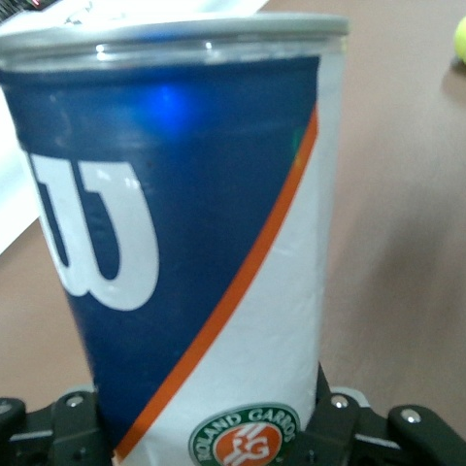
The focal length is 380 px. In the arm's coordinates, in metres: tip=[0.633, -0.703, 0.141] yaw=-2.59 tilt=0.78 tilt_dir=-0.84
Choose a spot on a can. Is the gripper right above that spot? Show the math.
Can: pixel (179, 140)
Spot straight below the gripper: (224, 379)
Error right in the picture ≈ 0.025 m (measured parallel to the ground, though from here the point appears left of the landing spot)
Error up in the picture ≈ -0.007 m (measured parallel to the ground, though from here the point appears above the landing spot)
Picture right, in the arm's axes = (cos(yaw), sin(yaw)) = (cos(-2.59), sin(-2.59)) = (-0.852, -0.524)
Picture up, in the arm's axes = (-sin(yaw), cos(yaw)) = (0.524, -0.852)
Move = error right * picture right + error up * picture up = 0.025 * (-0.852, -0.524) + (-0.007) * (0.524, -0.852) = (-0.025, -0.007) m
Goal = tip + move = (0.633, -0.703) + (-0.025, -0.007) = (0.608, -0.710) m
Length of the move = sqrt((-0.025)^2 + (-0.007)^2) = 0.026 m
Lined up (within 0.02 m)? 0.026 >= 0.02, so no
